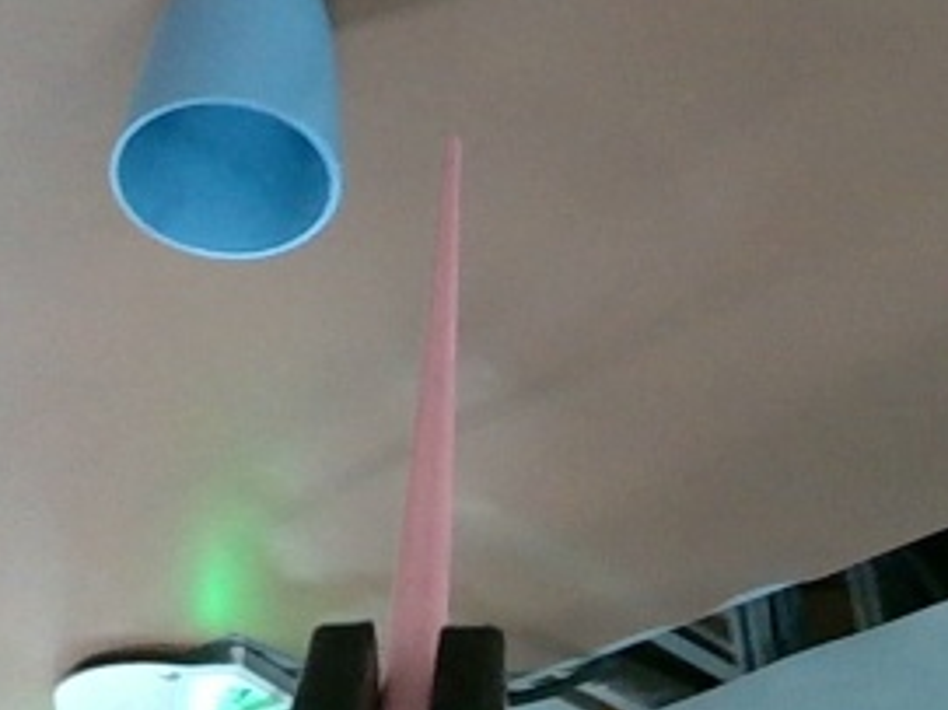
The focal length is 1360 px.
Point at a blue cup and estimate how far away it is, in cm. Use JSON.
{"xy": [229, 148], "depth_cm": 50.3}
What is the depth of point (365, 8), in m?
0.542
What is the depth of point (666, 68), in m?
0.573
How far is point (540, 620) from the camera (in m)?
0.955
